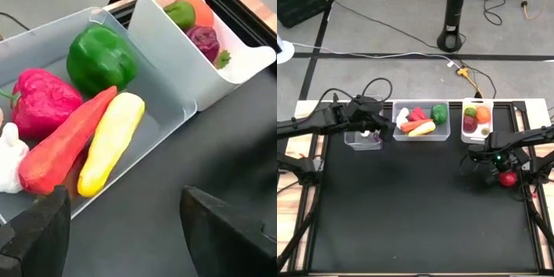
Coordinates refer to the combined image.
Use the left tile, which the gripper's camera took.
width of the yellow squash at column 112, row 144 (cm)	3.3
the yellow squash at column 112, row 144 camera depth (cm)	28.8
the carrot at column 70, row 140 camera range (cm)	28.0
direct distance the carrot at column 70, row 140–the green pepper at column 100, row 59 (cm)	11.2
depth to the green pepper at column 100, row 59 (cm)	33.4
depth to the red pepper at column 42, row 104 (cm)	29.1
